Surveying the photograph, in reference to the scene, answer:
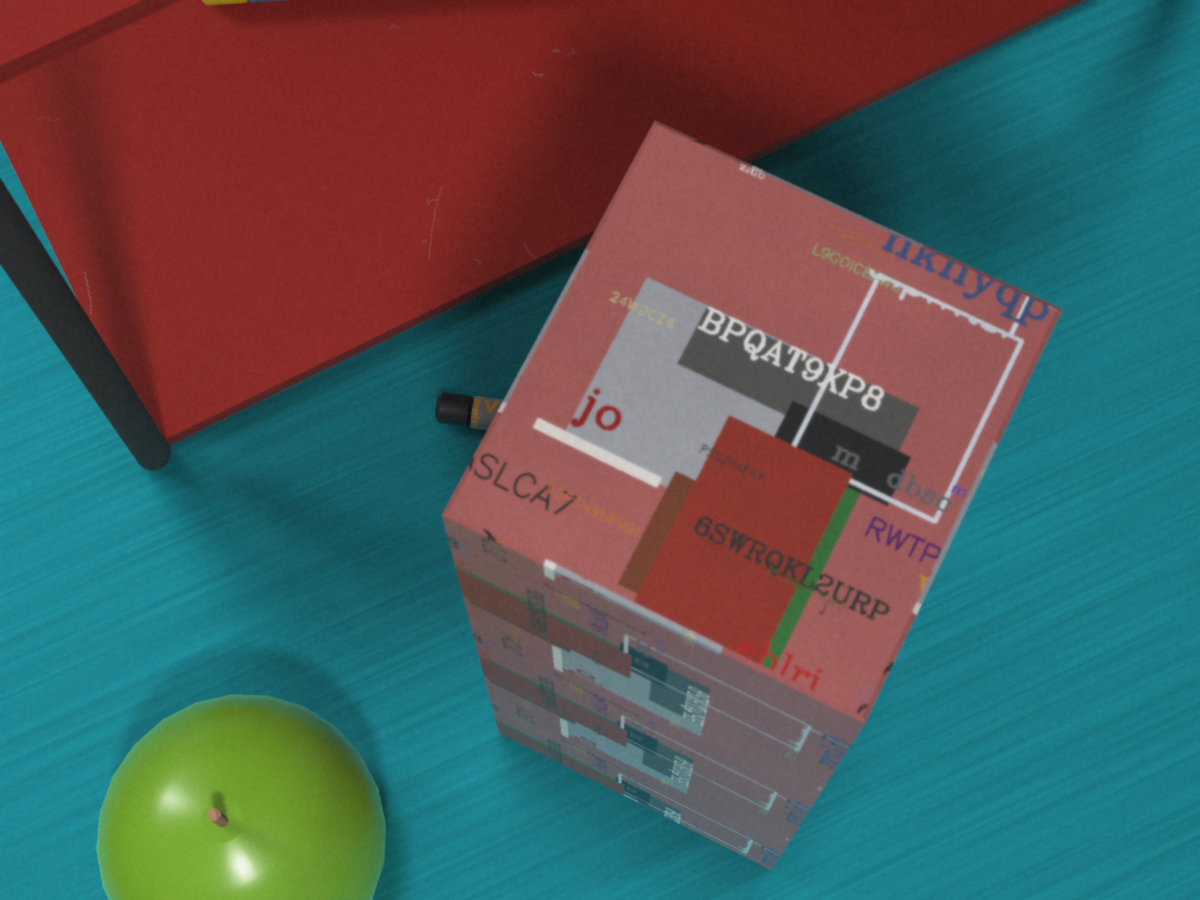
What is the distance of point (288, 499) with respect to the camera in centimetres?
55.2

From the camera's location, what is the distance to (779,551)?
13.57 inches

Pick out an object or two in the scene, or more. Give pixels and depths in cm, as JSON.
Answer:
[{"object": "box", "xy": [729, 487], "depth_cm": 34.7}]

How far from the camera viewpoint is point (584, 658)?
398 millimetres

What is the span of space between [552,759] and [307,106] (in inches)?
6.66

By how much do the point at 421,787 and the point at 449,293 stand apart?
0.382 feet

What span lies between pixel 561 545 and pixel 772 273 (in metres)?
0.053

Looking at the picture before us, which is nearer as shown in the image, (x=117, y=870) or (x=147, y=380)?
(x=117, y=870)

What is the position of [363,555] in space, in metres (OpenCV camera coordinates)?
(-0.055, 0.024, 0.548)

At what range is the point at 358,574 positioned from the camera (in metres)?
0.547

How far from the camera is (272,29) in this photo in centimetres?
57.9

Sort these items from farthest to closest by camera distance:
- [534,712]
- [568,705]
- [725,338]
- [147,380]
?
[147,380], [534,712], [568,705], [725,338]

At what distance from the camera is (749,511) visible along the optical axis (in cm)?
34.6

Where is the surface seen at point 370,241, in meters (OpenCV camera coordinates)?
(-0.055, -0.050, 0.564)

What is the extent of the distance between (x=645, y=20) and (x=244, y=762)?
0.213m

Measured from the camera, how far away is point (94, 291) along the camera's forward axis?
56.1 cm

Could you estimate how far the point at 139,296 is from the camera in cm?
56.0

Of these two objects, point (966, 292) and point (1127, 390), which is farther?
point (1127, 390)
